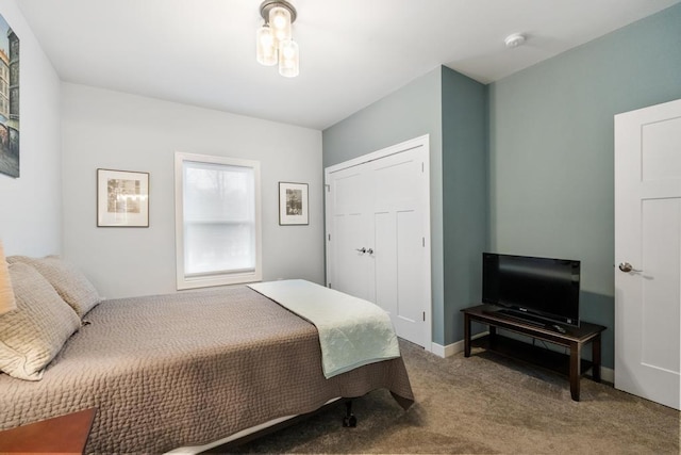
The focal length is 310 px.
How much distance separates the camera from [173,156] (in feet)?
11.4

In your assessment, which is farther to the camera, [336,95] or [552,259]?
[336,95]

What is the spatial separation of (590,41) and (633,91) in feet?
1.78

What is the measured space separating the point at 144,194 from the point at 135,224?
327 mm

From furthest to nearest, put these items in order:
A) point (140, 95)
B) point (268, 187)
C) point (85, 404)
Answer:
point (268, 187) → point (140, 95) → point (85, 404)

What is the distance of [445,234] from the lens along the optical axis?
2836 mm

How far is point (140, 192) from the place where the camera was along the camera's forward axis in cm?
331

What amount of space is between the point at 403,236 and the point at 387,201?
17.0 inches

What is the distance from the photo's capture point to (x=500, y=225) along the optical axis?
310 centimetres

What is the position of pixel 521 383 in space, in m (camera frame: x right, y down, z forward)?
(1.37, 1.17, 2.35)

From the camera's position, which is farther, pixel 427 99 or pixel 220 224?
pixel 220 224

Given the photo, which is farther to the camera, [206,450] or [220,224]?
[220,224]

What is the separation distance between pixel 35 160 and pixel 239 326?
2122 millimetres

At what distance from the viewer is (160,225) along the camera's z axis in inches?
134

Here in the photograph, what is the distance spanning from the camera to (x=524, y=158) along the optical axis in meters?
2.93

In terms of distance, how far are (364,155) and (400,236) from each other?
111 cm

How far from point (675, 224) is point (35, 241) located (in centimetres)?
444

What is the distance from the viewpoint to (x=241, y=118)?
12.8 ft

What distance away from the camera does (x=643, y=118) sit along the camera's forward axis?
6.91 feet

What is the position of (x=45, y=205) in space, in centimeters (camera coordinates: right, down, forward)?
(-241, -18, 254)

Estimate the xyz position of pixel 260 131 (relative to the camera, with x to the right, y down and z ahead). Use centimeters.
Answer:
(-104, -124, 403)

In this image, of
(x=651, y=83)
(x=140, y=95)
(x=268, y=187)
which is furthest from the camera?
(x=268, y=187)

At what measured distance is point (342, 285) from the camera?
4.18 metres
